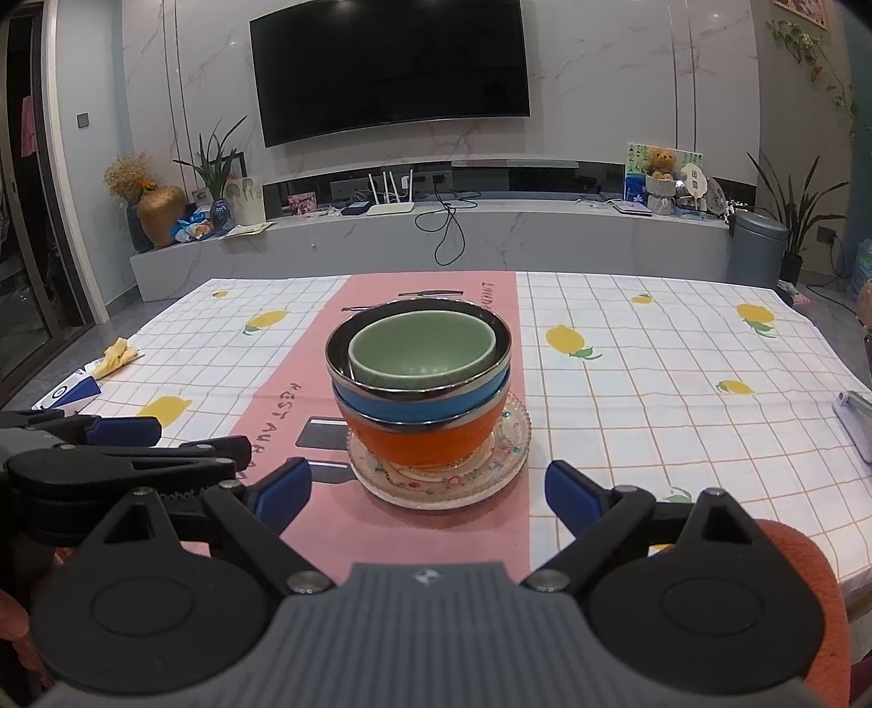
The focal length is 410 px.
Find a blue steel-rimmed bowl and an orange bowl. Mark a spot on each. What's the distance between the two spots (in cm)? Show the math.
Blue steel-rimmed bowl: at (337, 342), depth: about 27.9 cm
Orange bowl: at (446, 446), depth: about 25.6 cm
Difference across the image: about 10.0 cm
Depth difference = 27.9 - 25.6 = 2.3 cm
Total distance = sqrt(difference across the image^2 + depth difference^2) = sqrt(10.0^2 + 2.3^2) = 10.3 cm
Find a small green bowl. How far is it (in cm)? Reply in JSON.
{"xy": [419, 350], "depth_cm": 29.1}
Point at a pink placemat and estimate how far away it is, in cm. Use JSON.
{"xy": [346, 527], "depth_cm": 28.0}
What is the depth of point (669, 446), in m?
0.31
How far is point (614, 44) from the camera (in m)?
1.19
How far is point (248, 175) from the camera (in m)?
1.78
